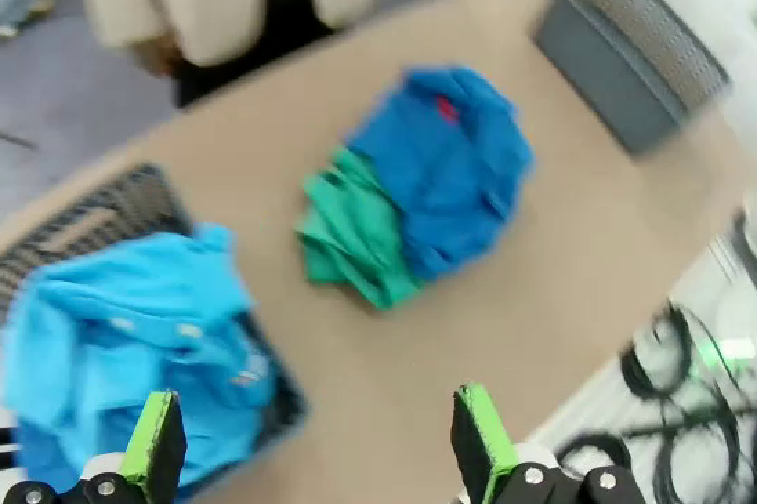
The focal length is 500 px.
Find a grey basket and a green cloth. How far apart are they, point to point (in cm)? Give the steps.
Grey basket: pixel (672, 82), depth: about 70.1 cm
Green cloth: pixel (350, 228), depth: about 52.1 cm
Difference across the image: about 63.7 cm
Depth difference = 70.1 - 52.1 = 18.0 cm
Straight-line distance = sqrt(difference across the image^2 + depth difference^2) = sqrt(63.7^2 + 18.0^2) = 66.2 cm
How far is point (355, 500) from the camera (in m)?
0.508
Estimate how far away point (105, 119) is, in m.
1.542
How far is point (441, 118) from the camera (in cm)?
54.5
